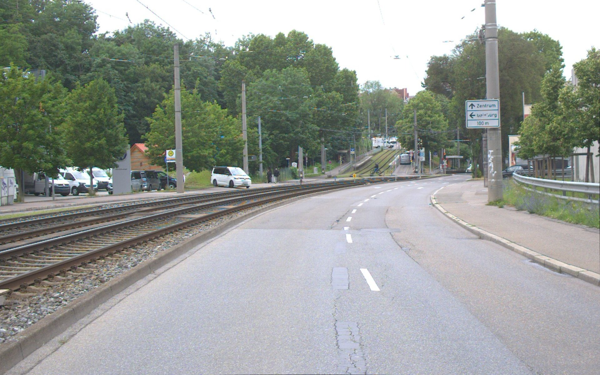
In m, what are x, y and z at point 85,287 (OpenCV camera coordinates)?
(-2.64, 1.28, 13.29)

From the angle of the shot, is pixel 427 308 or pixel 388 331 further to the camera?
pixel 427 308

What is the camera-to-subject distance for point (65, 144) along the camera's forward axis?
198 feet

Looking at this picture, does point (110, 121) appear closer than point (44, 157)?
No

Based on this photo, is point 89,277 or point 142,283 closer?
point 142,283

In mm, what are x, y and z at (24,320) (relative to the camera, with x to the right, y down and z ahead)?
(-2626, 1307, 10282)

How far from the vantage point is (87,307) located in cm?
1058

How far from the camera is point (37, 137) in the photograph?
199ft

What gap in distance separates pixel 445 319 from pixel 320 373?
10.7 ft

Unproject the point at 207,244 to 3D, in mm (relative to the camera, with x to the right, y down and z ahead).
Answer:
(-1795, 1193, 21213)

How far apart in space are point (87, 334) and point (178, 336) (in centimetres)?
83

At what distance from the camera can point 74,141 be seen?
6289 cm

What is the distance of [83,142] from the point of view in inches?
2858

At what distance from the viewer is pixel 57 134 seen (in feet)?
197

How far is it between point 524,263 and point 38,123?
150 feet

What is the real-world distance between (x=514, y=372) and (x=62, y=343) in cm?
378

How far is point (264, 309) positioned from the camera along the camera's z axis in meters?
11.5

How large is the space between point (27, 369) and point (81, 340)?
4.44 ft

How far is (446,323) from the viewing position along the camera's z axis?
421 inches

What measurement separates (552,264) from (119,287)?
7.75 metres

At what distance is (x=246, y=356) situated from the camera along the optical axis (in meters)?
8.58

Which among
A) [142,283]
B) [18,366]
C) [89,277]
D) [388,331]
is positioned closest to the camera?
[18,366]

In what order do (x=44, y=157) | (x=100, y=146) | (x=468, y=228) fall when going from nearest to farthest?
(x=468, y=228) < (x=44, y=157) < (x=100, y=146)
